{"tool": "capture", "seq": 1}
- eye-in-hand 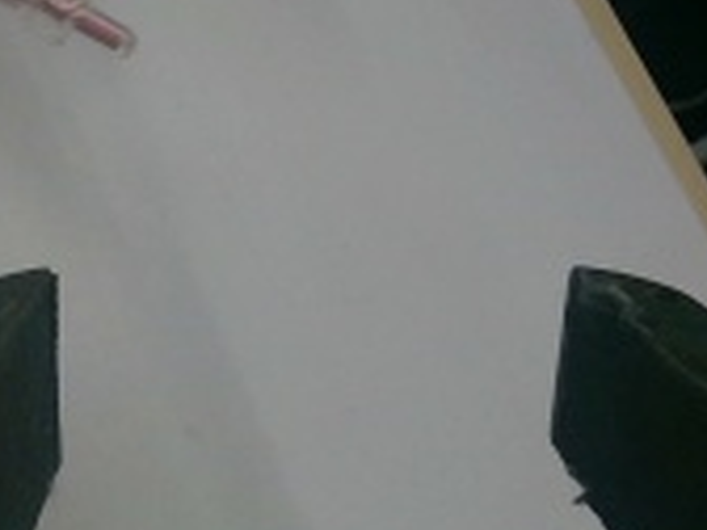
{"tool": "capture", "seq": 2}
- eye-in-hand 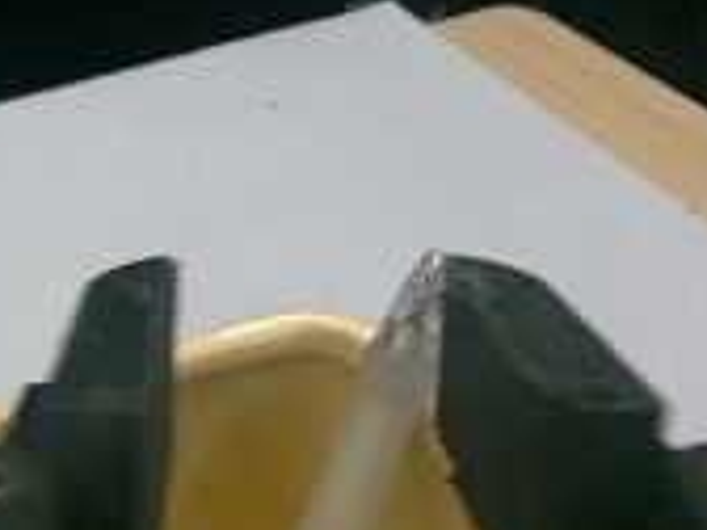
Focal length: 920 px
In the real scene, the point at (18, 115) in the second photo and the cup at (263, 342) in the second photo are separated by 27.9 centimetres, point to point.
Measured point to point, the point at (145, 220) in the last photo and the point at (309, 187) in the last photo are 6.7 centimetres apart.
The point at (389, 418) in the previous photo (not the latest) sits 22.4 centimetres from the camera.
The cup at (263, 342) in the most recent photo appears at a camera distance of 15.6 centimetres.
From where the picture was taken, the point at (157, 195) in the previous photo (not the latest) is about 20.4 centimetres away.
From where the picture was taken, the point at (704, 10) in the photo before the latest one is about 153.4 centimetres away.
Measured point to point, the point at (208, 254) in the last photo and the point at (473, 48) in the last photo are 23.3 centimetres apart.
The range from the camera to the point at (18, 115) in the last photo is 38.9 centimetres.
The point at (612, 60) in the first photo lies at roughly 41.2 centimetres from the camera.
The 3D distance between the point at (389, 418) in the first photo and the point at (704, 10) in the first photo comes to 148.2 centimetres.
